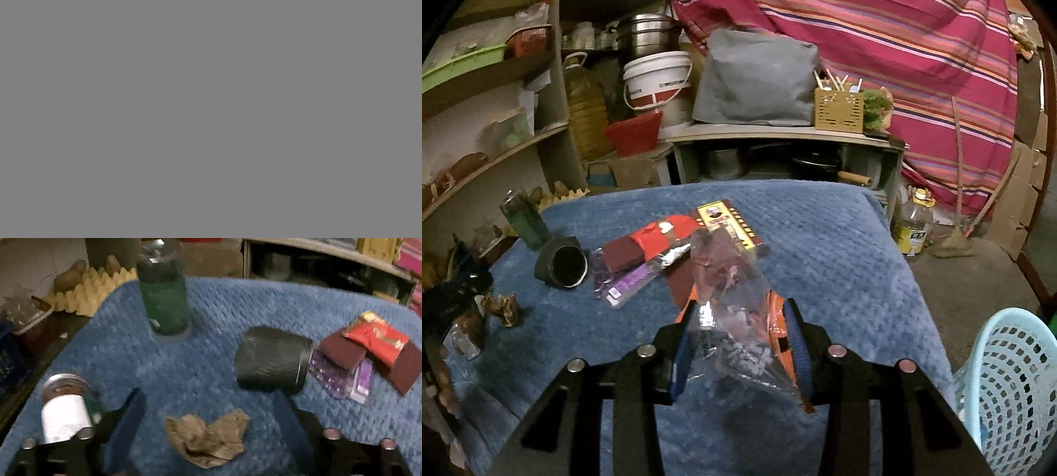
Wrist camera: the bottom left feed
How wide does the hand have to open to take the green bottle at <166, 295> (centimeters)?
approximately 5.2 cm
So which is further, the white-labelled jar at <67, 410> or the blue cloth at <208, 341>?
the blue cloth
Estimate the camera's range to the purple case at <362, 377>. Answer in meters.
approximately 0.210 m
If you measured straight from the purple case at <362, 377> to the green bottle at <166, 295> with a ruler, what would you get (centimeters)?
approximately 25.5 cm
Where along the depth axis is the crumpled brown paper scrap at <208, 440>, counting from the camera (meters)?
approximately 0.149 m
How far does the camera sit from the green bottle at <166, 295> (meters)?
approximately 0.232 m
